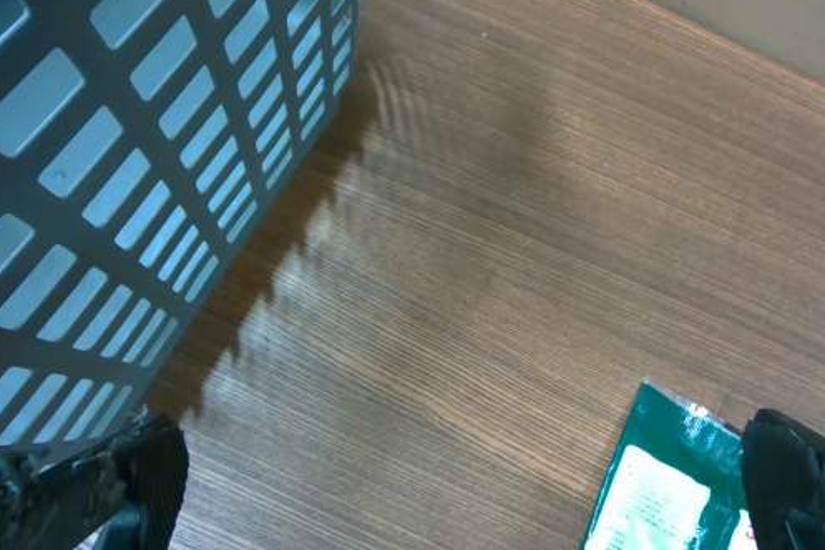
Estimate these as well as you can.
direction to move the basket at pixel column 143, row 70 to reach the crinkled pale green packet at pixel column 671, row 505, left or right: right
toward the crinkled pale green packet at pixel column 671, row 505, the camera-relative depth direction for the basket at pixel column 143, row 70: farther
For the crinkled pale green packet at pixel column 671, row 505 versus the basket at pixel column 143, row 70 in the camera frame, the vertical direction is down.
